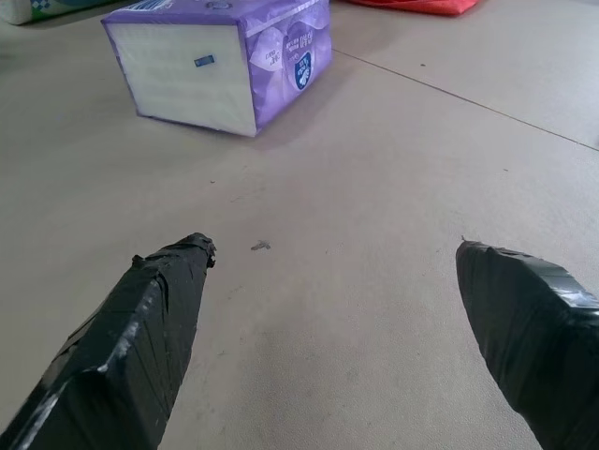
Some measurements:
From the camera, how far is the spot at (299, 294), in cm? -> 14.8 cm
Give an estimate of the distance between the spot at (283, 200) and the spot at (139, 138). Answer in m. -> 0.107 m
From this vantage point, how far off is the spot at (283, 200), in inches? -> 7.4 in
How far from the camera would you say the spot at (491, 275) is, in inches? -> 3.3 in
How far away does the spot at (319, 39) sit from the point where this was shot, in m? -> 0.274 m
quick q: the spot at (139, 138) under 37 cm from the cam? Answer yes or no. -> yes
